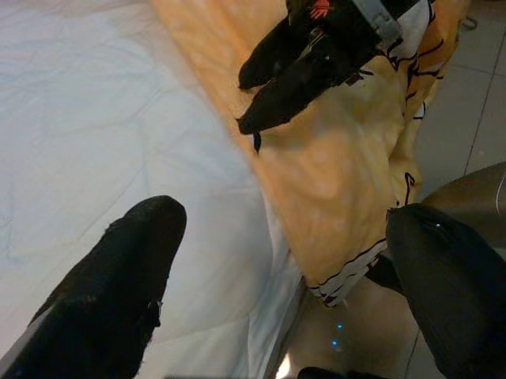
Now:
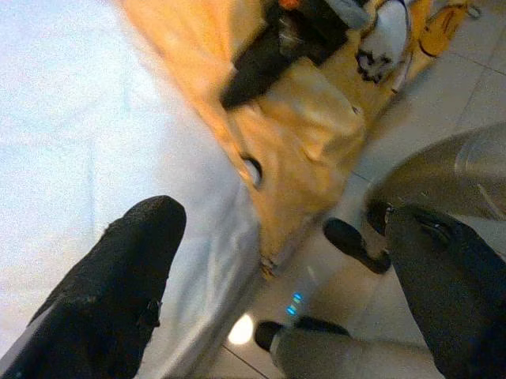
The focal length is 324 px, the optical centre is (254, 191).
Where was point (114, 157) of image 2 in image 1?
hidden
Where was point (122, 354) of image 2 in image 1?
on the gripper
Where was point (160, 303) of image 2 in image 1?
on the gripper
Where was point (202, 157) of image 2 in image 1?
[232, 239]
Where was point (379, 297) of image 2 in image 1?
hidden
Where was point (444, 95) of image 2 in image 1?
[455, 107]
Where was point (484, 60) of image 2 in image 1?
[489, 67]
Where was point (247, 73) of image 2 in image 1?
moved
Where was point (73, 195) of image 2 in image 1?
hidden
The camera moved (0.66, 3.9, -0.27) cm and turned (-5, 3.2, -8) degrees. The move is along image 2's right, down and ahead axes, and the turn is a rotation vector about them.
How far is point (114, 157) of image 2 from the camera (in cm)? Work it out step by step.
Match in image 1: hidden, so can't triangulate
Estimated depth ~ 24.4 cm
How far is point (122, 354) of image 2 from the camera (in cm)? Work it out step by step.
Match in image 1: it moves with the camera, so can't triangulate
Estimated depth ~ 6.5 cm
